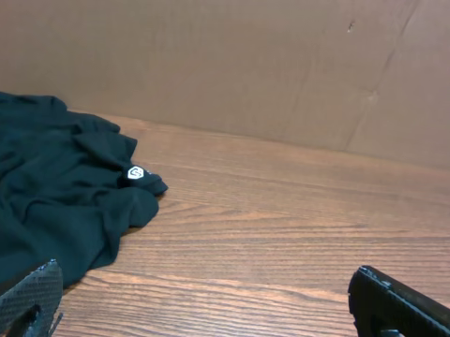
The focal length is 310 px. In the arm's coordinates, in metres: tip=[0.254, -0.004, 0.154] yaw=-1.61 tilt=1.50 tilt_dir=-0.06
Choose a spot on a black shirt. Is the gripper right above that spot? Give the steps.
Black shirt: at (1, 196)
Going straight down, the gripper lands: below the image
Error right in the image: about -0.180 m
Error up in the image: about 0.180 m
Image right, in the arm's axes = (cos(yaw), sin(yaw)) = (cos(-1.61), sin(-1.61)) = (-0.039, -0.999)
Image up, in the arm's axes = (-sin(yaw), cos(yaw)) = (0.999, -0.039)
Move = error right * image right + error up * image up = -0.180 * (-0.039, -0.999) + 0.180 * (0.999, -0.039) = (0.187, 0.173) m
Target = tip + move = (0.254, -0.004) + (0.187, 0.173) = (0.441, 0.169) m
Distance to move = sqrt(0.187^2 + 0.173^2) = 0.255 m
Lined up (within 0.02 m)? 0.255 >= 0.02, so no
